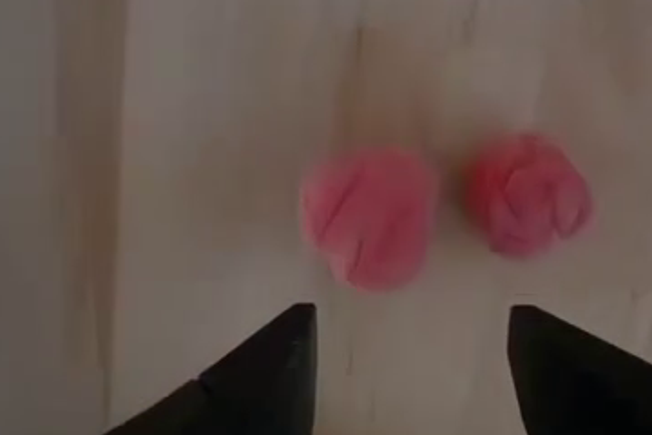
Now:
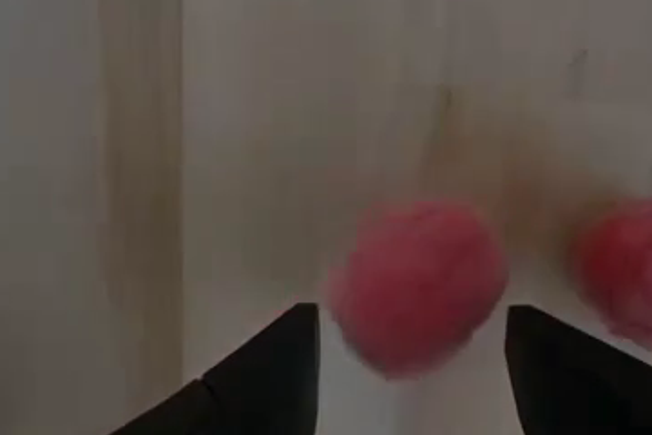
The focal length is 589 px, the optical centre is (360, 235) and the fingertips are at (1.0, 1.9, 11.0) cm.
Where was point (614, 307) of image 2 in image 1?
[491, 219]
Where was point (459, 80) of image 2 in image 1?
[372, 23]
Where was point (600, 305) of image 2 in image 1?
[482, 220]
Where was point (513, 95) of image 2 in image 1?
[417, 38]
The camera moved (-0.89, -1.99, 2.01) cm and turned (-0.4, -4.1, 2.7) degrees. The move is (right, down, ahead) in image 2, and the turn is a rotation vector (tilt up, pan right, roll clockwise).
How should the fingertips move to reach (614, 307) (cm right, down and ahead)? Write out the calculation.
Same point in image 1: (491, 219)
Lens distortion: small
Without the rotation = (491, 219) rotated by (0.4, 4.1, -2.7) degrees = (535, 207)
Parallax in y = 207 - 307 = -100 px
Pixels from centre = 207 - 235 = -28 px
Depth = (focal length * move down - pixels from centre * move ahead) / parallax = (589 * (-1.99) - (-28) * 2.01) / (-100) = (-1172.11 - (-56.28)) / (-100) = -1115.83 / (-100) = 11.2 cm
Right of the camera = (x - centre x) * depth / focal length = (614 - 360) * 11.2 / 589 = 4.8 cm
Down from the camera = (y - centre y) * depth / focal length = (307 - 235) * 11.2 / 589 = 1.4 cm
From the fingertips = (right, down, depth) - fingertips = (4.8, 1.4, 11.2) - (1.0, 1.9, 11.0) = (3.8, -0.5, 0.2) cm
Between the fingers? maybe
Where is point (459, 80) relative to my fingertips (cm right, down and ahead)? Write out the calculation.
Same point in image 1: (372, 23)
Lens distortion: small
Without the rotation = (372, 23) rotated by (0.4, 4.1, -2.7) degrees = (404, 16)
Parallax in y = 16 - 80 = -64 px
Pixels from centre = 16 - 235 = -219 px
Depth = (focal length * move down - pixels from centre * move ahead) / parallax = (589 * (-1.99) - (-219) * 2.01) / (-64) = (-1172.11 - (-440.19)) / (-64) = -731.92 / (-64) = 11.4 cm
Right of the camera = (x - centre x) * depth / focal length = (459 - 360) * 11.4 / 589 = 1.9 cm
Down from the camera = (y - centre y) * depth / focal length = (80 - 235) * 11.4 / 589 = -3.0 cm
From the fingertips = (right, down, depth) - fingertips = (1.9, -3.0, 11.4) - (1.0, 1.9, 11.0) = (0.9, -4.9, 0.4) cm
Between the fingers? no
